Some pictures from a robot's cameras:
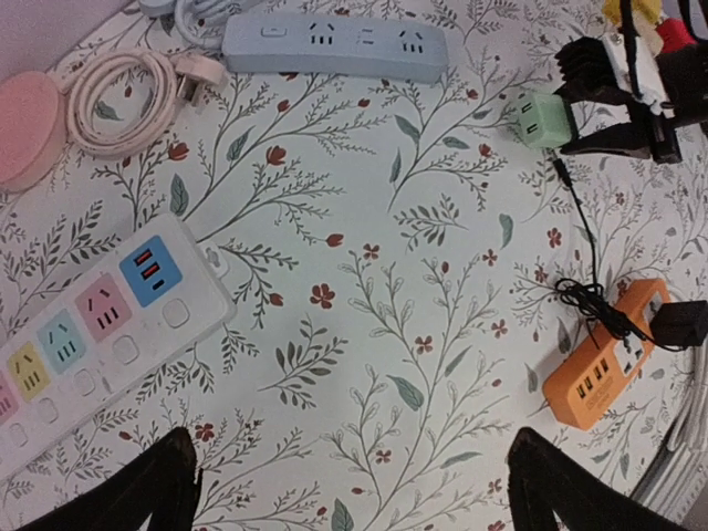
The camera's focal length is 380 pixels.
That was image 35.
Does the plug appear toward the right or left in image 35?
Right.

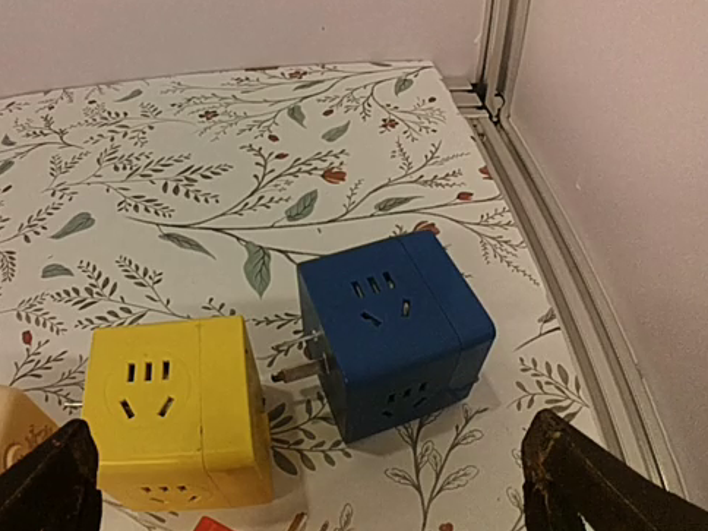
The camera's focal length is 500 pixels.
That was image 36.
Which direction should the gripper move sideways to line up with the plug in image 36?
Left.

